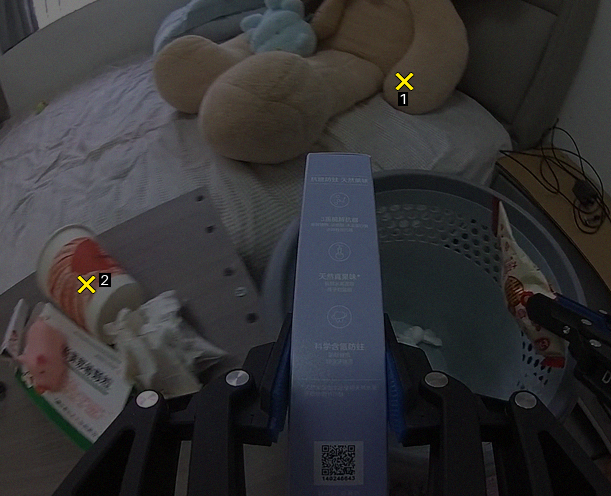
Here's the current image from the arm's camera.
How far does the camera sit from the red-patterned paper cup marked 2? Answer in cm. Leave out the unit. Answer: 16.5
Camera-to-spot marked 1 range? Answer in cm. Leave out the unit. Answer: 57.5
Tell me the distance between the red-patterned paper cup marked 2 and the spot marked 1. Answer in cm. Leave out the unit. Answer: 67.9
